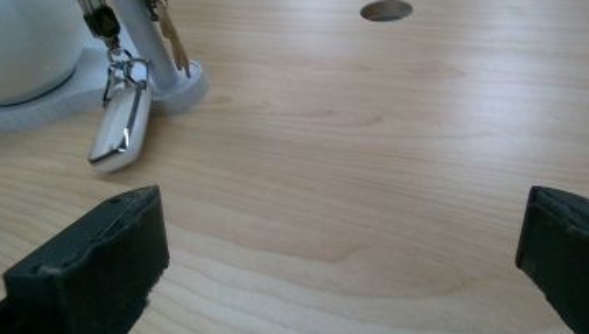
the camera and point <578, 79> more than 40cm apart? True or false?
False
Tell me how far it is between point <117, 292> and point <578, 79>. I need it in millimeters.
283mm
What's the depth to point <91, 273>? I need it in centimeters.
6.1cm
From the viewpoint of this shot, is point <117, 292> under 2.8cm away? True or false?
False
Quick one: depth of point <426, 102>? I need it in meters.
0.236m
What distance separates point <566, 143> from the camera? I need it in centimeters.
19.1cm
